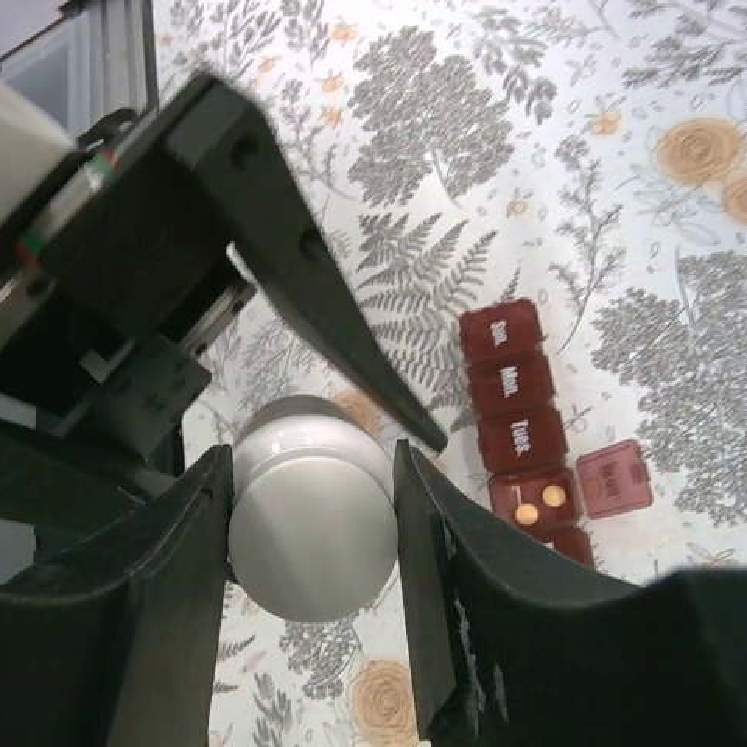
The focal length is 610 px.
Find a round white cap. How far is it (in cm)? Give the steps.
Position in the image: (313, 529)
Endpoints: (313, 455), (313, 621)
Span in pixels = 621 - 455 = 166 px
Physical span: about 3.8 cm
Distance from the camera = focal length * physical span / span in pixels = 610 * 3.8 / 166 = 14.0 cm
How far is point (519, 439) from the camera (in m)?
0.289
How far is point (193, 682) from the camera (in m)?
0.098
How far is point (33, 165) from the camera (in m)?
0.134
